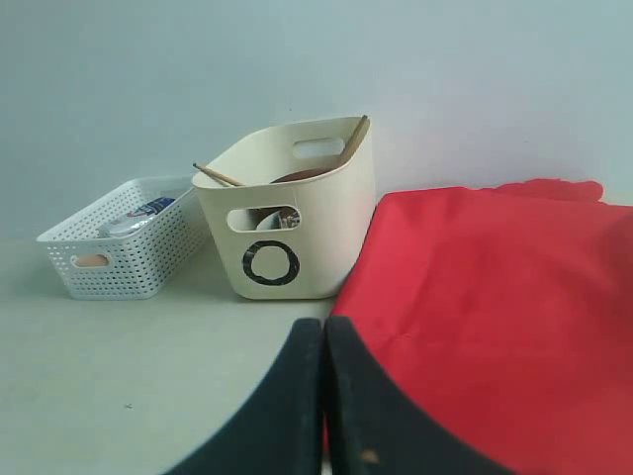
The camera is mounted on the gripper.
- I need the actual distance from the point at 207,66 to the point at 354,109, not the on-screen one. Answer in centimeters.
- 20.3 cm
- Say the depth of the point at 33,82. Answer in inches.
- 28.3 in
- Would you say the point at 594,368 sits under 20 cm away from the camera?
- no
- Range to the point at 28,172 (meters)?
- 0.804 m
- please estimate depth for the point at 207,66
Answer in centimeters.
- 64.6 cm
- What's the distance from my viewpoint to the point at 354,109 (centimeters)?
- 62.7 cm
